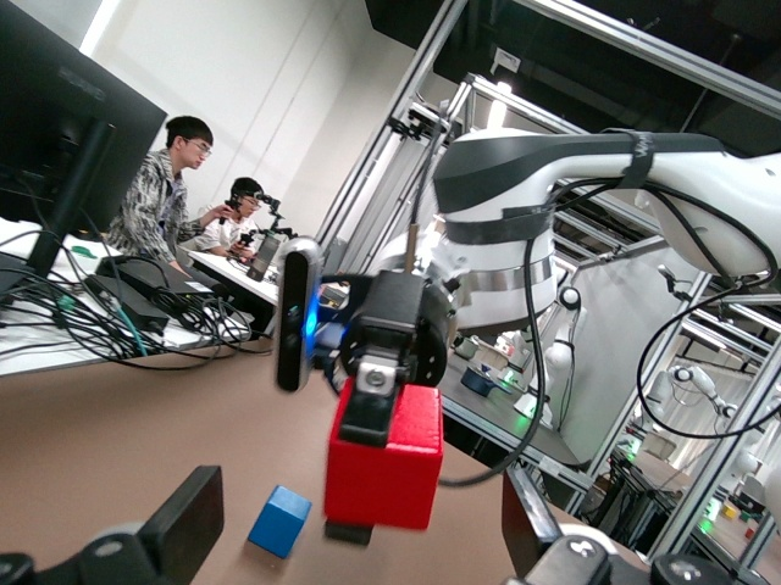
Query: How much more must the gripper move forward for its fingers to be level with the blue cube at pixel (281, 522) in mm?
Result: 335mm.
Query: how far is the red block at pixel (387, 457) in front of gripper along the direction its pointing
Report lengths in mm.
Result: Close to 68mm.
Query: Please check if the fingers are aligned to the red block at pixel (387, 457) within 10mm. Reply YES or NO.
Result: NO
